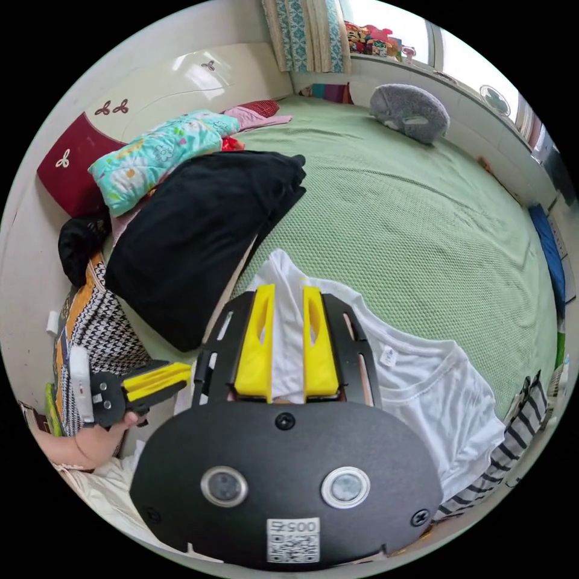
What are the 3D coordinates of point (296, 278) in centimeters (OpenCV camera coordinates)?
(1.0, -1.9, 23.9)

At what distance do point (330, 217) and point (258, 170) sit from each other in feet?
0.474

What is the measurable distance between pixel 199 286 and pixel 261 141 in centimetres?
58.0

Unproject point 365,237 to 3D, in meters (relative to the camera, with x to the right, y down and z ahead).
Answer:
(0.127, -0.088, 0.255)

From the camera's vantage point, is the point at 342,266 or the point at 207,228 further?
the point at 342,266

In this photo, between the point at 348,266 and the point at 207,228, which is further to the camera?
the point at 348,266

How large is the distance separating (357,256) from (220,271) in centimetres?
20.3

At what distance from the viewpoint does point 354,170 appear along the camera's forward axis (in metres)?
0.321

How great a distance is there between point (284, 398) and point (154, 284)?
24.4 centimetres

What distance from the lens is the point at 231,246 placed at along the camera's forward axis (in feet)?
0.705

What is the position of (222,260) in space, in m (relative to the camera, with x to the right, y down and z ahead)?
(-0.090, -0.041, 0.213)

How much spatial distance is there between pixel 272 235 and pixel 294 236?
0.124ft

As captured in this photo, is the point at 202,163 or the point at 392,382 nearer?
the point at 392,382

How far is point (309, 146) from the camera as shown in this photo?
0.393 meters

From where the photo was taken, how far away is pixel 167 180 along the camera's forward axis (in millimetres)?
230

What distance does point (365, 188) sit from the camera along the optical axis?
0.296 m

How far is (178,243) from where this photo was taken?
0.203 m

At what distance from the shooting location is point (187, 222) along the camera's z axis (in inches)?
8.08

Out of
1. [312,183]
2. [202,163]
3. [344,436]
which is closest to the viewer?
[344,436]

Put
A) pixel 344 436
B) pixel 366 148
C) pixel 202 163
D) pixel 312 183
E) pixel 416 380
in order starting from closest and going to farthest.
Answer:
pixel 344 436 → pixel 416 380 → pixel 202 163 → pixel 312 183 → pixel 366 148

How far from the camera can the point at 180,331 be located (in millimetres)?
211

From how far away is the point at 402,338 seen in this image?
194mm

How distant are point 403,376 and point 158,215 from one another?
0.433 m
